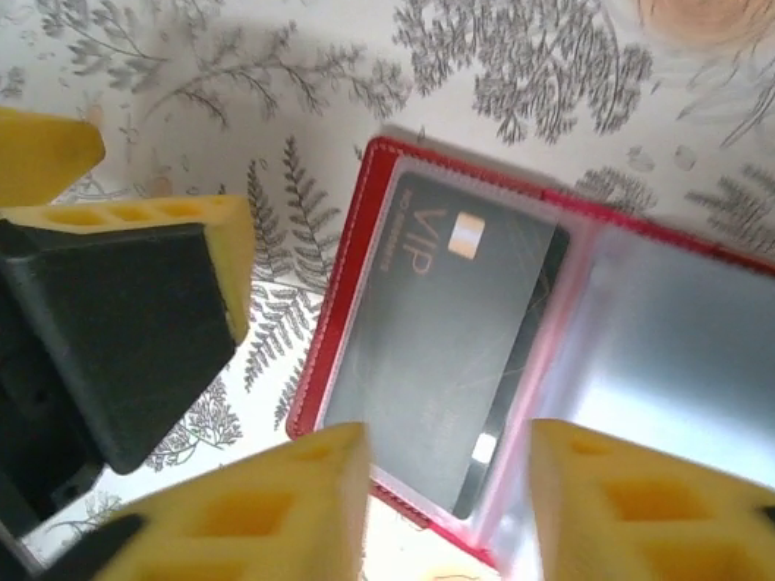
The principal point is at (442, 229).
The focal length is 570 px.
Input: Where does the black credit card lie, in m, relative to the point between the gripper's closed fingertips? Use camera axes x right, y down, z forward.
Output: (0.005, -0.026, 0.066)
